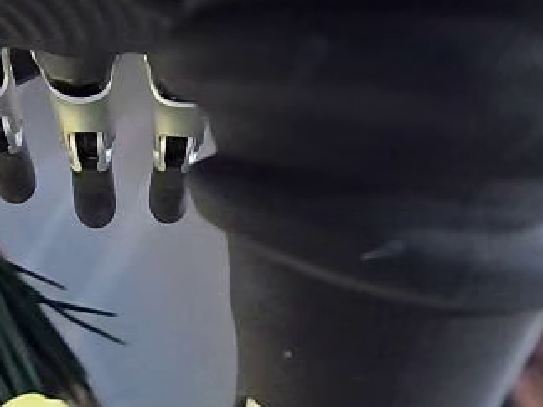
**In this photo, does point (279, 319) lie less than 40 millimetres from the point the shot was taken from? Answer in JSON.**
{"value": false}

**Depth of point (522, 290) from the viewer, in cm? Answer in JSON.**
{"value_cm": 6.3}

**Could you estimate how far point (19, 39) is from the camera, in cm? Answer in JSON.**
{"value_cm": 8.4}

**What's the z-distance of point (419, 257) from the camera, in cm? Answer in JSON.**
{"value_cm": 6.0}

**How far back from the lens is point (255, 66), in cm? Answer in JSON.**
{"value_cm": 6.2}

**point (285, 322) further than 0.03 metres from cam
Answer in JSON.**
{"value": true}

